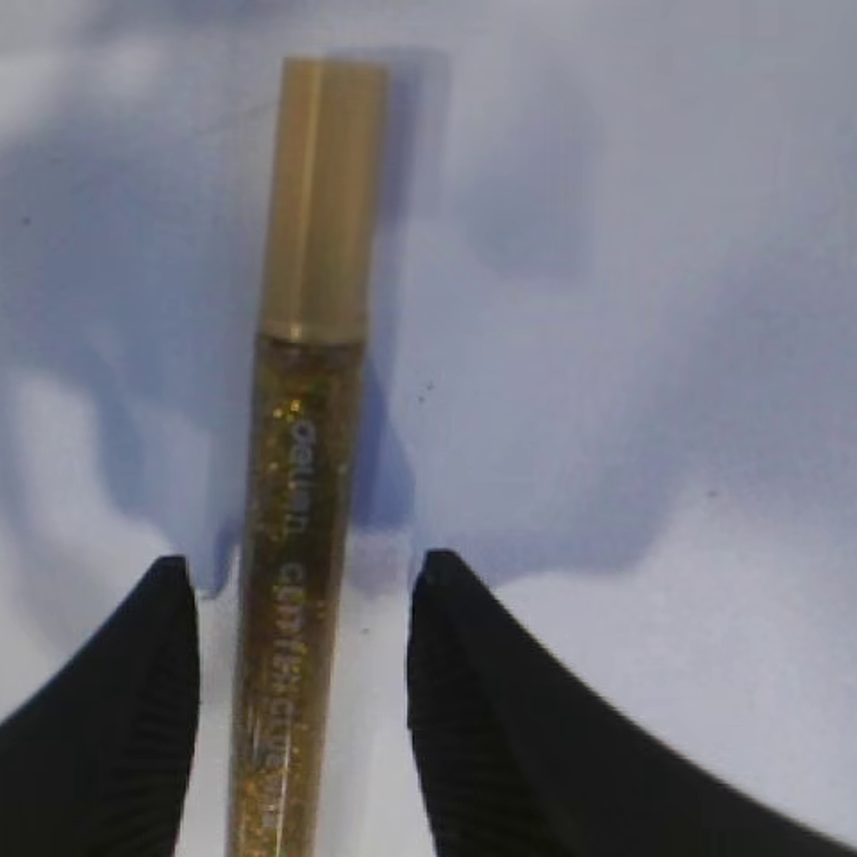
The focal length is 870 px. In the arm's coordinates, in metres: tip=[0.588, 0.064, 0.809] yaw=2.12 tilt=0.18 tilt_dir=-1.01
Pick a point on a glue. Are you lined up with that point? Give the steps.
Glue: pixel (306, 449)
Going straight down, the gripper lands at: (297, 578)
Offset right in the image ~ 0.002 m
Offset up in the image ~ 0.020 m
Image right, in the arm's axes = (cos(yaw), sin(yaw)) = (cos(2.12), sin(2.12)) = (-0.522, 0.853)
Image up, in the arm's axes = (-sin(yaw), cos(yaw)) = (-0.853, -0.522)
Move = offset right * image right + offset up * image up = 0.002 * (-0.522, 0.853) + 0.020 * (-0.853, -0.522) = (-0.018, -0.009) m
Goal = tip + move = (0.588, 0.064) + (-0.018, -0.009) = (0.570, 0.055) m
Distance to move = sqrt((-0.018)**2 + (-0.009)**2) = 0.02012 m
Lined up (within 0.02 m)? 0.02012 >= 0.02, so no
